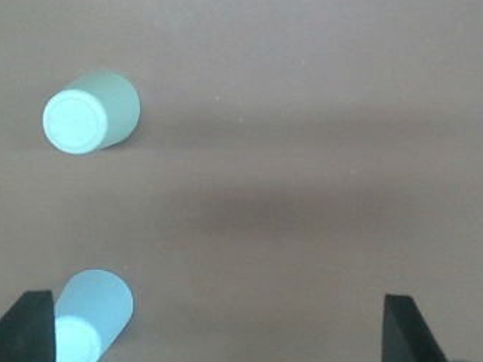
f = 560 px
| object width the light blue tumbler at (92,113) | 6.3 centimetres |
